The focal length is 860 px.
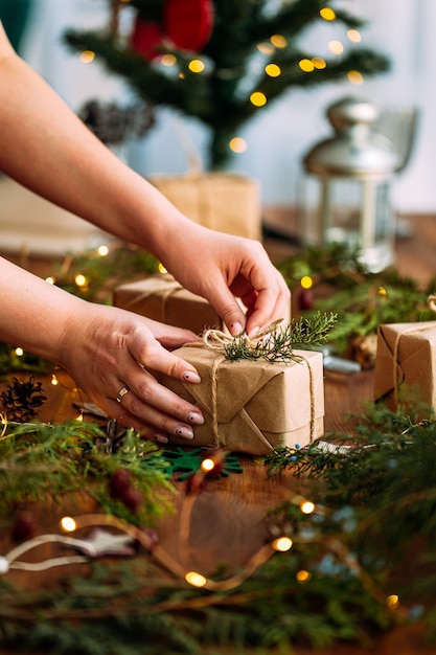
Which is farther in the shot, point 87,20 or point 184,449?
point 87,20

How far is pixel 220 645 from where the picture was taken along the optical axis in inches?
22.0

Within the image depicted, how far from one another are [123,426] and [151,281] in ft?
1.00

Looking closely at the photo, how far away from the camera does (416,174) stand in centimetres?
352

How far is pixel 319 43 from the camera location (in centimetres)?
321

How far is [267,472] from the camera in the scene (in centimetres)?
83

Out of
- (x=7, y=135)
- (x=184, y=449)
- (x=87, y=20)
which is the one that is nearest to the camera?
(x=184, y=449)

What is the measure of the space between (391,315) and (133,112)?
907 mm

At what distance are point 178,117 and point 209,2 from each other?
0.31 metres

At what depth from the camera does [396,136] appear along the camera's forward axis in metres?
2.07

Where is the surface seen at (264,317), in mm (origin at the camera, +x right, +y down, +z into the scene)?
(54, -12, 1001)

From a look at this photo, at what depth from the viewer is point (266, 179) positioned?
358 cm

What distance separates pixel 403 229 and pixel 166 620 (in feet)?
5.69

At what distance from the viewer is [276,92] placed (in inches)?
77.1

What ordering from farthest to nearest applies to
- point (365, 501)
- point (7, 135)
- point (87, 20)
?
point (87, 20) > point (7, 135) > point (365, 501)

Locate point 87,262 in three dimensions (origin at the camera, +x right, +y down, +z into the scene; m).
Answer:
(-0.22, -0.11, 1.46)

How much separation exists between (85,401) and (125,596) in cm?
44

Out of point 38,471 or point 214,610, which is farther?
point 38,471

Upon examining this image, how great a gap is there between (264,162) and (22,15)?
1100 millimetres

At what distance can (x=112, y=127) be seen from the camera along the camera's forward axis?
184 cm

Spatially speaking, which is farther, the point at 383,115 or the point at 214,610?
the point at 383,115

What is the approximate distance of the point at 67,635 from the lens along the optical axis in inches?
21.7

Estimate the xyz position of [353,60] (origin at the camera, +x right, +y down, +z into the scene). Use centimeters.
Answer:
(31, -61, 194)
